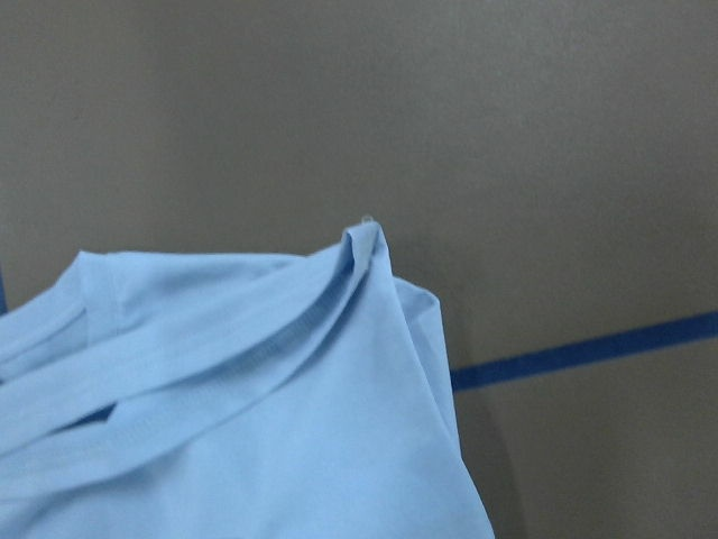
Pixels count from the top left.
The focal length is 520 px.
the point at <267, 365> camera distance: 243 millimetres
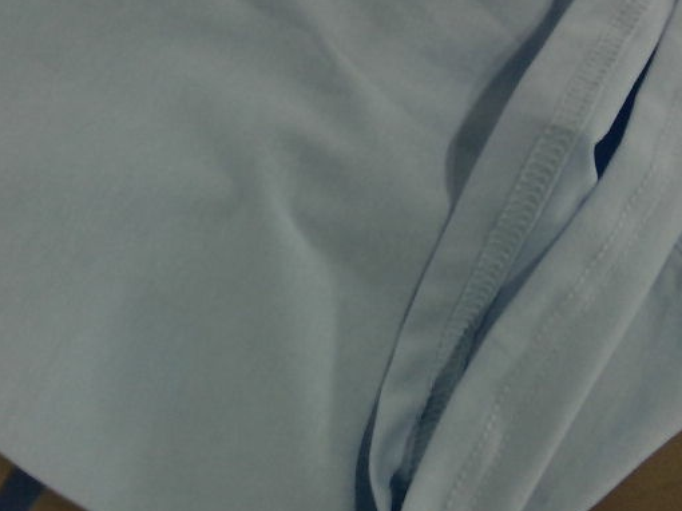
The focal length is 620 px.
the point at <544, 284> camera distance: 167 millimetres
